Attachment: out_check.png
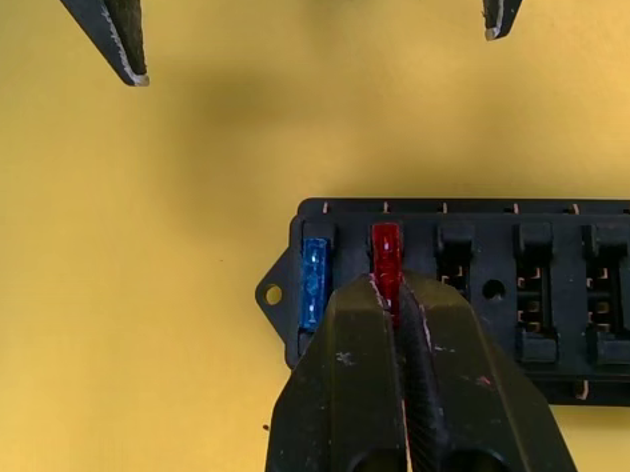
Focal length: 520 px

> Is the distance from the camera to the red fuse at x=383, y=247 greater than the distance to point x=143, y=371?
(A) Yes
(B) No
(B)
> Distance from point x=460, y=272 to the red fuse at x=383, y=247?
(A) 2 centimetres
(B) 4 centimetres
(A)
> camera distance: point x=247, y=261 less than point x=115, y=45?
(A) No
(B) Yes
(A)
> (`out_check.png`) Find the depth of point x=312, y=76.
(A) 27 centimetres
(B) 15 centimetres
(B)
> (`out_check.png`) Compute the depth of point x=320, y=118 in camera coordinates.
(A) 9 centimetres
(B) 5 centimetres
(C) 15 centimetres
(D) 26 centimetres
(C)
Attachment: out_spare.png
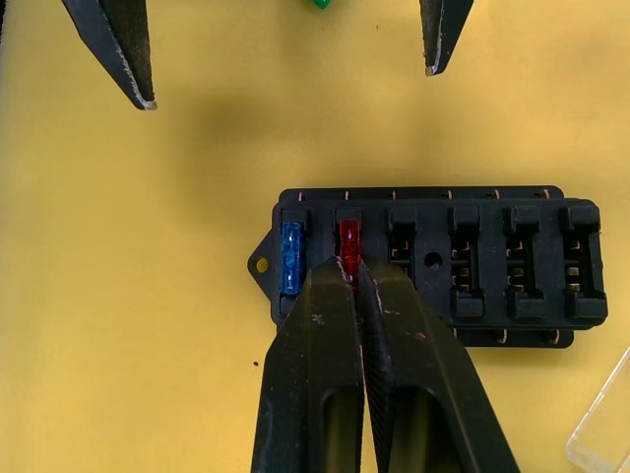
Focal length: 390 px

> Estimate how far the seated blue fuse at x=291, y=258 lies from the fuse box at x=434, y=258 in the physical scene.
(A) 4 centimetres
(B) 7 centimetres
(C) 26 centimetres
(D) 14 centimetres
(A)
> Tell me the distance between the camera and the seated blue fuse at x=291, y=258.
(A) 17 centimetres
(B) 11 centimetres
(B)
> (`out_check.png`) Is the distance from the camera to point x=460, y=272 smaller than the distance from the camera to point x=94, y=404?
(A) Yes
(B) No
(A)
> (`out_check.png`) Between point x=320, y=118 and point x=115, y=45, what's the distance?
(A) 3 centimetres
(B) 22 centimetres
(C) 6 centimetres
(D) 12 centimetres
(C)
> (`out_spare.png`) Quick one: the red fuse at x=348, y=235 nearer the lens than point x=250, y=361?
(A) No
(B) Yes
(B)
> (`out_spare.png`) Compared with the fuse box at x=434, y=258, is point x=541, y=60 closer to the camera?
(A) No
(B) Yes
(A)
